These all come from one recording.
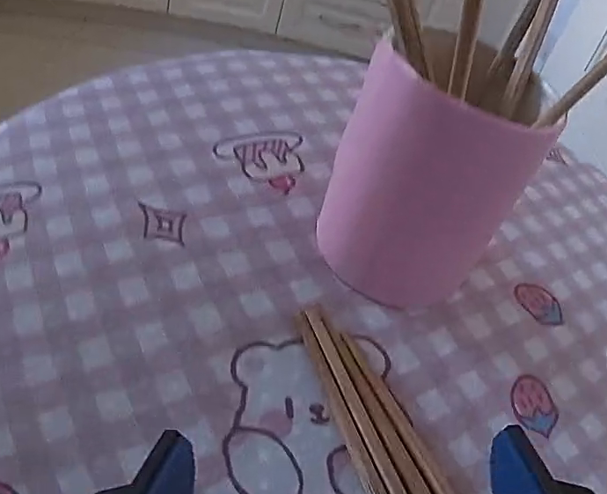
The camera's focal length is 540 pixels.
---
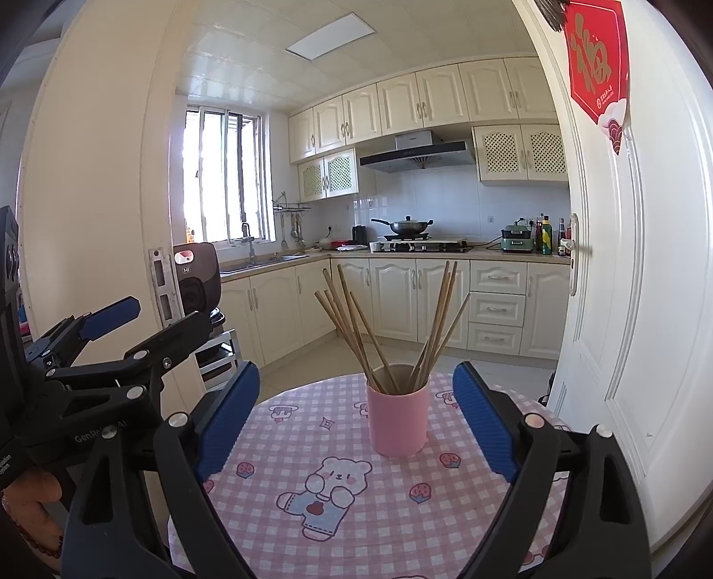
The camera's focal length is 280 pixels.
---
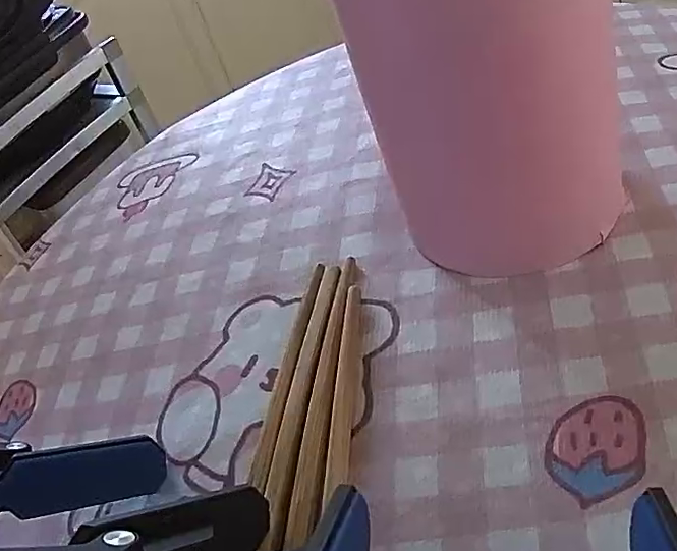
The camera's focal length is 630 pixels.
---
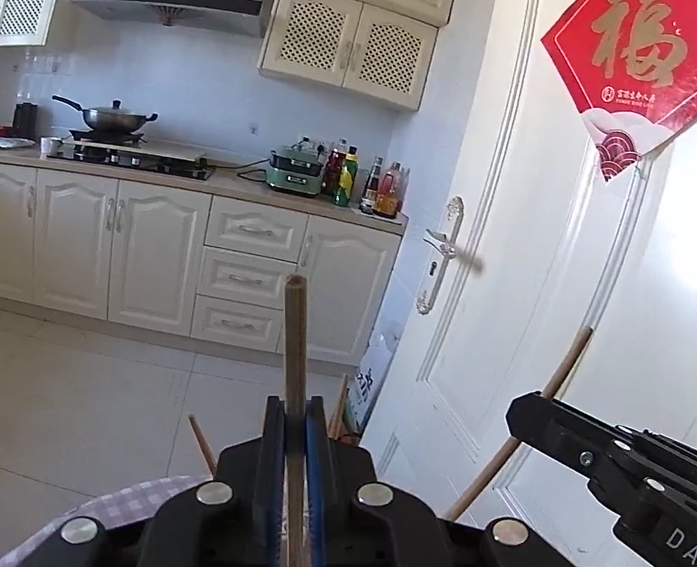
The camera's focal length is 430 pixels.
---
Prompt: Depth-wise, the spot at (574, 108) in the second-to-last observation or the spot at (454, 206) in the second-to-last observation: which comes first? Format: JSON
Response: {"result": "spot at (574, 108) in the second-to-last observation"}

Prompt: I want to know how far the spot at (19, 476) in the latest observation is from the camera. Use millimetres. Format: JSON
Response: {"result_mm": 927}

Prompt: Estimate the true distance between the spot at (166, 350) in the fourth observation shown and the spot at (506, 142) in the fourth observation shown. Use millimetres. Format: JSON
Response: {"result_mm": 1662}

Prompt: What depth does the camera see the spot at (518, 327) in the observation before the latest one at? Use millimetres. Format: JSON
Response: {"result_mm": 182}

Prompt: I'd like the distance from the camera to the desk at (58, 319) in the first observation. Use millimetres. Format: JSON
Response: {"result_mm": 207}

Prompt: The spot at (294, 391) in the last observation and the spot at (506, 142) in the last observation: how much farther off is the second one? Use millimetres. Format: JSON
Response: {"result_mm": 617}

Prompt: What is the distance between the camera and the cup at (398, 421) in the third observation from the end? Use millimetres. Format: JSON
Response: {"result_mm": 302}

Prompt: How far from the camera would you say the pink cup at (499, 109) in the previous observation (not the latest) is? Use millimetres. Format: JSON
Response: {"result_mm": 157}

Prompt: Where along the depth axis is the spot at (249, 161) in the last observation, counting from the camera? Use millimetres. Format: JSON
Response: {"result_mm": 2161}

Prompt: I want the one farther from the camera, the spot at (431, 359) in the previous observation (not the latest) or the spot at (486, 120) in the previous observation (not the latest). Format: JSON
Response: {"result": "spot at (431, 359) in the previous observation (not the latest)"}

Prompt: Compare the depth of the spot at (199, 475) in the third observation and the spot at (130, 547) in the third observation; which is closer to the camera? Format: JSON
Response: {"result": "spot at (130, 547) in the third observation"}

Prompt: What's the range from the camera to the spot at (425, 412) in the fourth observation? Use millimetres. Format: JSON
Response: {"result_mm": 846}

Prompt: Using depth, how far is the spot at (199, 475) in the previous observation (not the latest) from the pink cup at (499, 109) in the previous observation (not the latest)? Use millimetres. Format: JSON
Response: {"result_mm": 137}

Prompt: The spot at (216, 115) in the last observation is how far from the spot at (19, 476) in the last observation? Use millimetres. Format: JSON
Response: {"result_mm": 1851}

